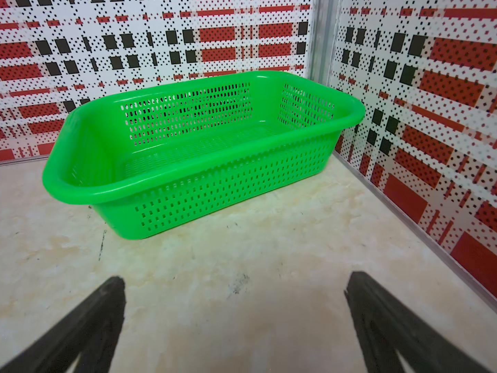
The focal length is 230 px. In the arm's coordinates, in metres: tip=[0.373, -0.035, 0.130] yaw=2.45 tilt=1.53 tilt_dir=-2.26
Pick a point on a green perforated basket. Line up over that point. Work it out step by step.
Green perforated basket: pixel (188, 181)
Where the gripper would land: below the image
Gap right in the image ≈ -0.051 m
Gap up in the image ≈ 0.141 m
Image right, in the arm's axes = (cos(yaw), sin(yaw)) = (cos(2.45), sin(2.45)) = (-0.770, 0.638)
Image up, in the arm's axes = (-sin(yaw), cos(yaw)) = (-0.638, -0.770)
Move = gap right · image right + gap up · image up = -0.051 · (-0.770, 0.638) + 0.141 · (-0.638, -0.770) = (-0.051, -0.141) m
New position = tip + move = (0.373, -0.035) + (-0.051, -0.141) = (0.322, -0.176) m
Distance to move = √((-0.051)² + (-0.141)²) = 0.150 m
Lined up before moving (within 0.02 m)? 0.150 ≥ 0.02, so no
